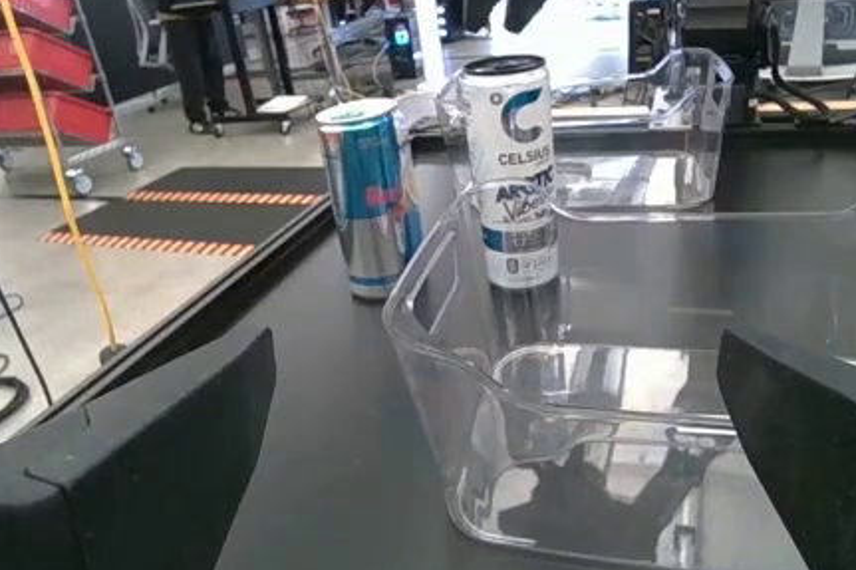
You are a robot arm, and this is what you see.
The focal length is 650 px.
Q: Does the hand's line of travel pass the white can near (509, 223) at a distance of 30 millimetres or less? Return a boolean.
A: false
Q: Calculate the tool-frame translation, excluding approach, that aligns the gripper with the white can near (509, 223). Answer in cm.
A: 2.2 centimetres right; 5.7 centimetres down
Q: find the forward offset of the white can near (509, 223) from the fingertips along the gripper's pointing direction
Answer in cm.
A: approximately 24.6 centimetres
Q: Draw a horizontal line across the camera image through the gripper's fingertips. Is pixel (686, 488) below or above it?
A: below
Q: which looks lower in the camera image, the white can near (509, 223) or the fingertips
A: the fingertips
